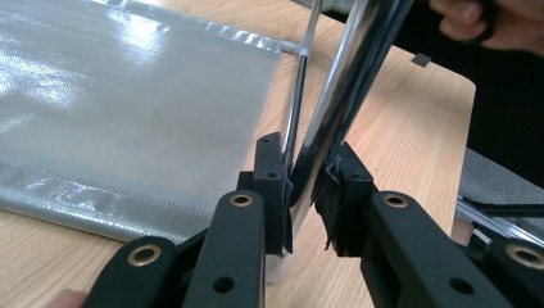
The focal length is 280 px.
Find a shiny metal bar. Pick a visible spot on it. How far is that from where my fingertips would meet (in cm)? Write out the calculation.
Where the fingertips would meet: at (296, 159), depth ≈ 11.2 cm
Shiny metal bar: at (376, 16), depth ≈ 6.3 cm
Forward = object depth − fingertip depth = 6.3 − 11.2 = -4.9 cm
Right of the fingertips ≈ 1.4 cm
Down from the fingertips ≈ -3.3 cm
Total distance = √(forward² + right² + down²) = √((-4.9)² + 1.4² + (-3.3)²) = 6.1 cm
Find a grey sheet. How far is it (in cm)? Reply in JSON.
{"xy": [135, 80], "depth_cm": 21.7}
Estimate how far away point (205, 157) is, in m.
0.175
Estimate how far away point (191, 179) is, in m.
0.161
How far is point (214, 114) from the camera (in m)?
0.208
